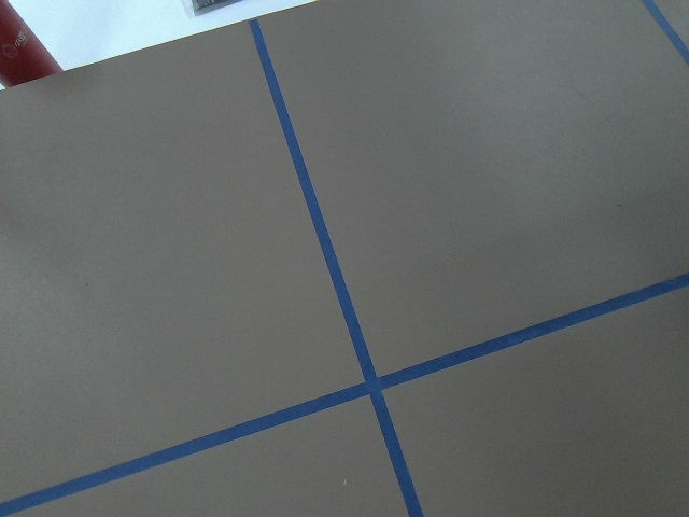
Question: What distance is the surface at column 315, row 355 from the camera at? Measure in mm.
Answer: Approximately 408 millimeters.

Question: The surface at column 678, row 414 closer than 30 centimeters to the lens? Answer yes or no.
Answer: no

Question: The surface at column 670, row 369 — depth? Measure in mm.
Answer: It's 393 millimeters away.

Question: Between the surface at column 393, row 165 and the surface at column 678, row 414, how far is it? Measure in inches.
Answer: 12.0 inches

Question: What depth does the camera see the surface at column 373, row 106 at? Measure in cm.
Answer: Roughly 48.7 centimeters.

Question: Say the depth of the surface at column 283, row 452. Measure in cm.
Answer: About 38.4 centimeters from the camera.

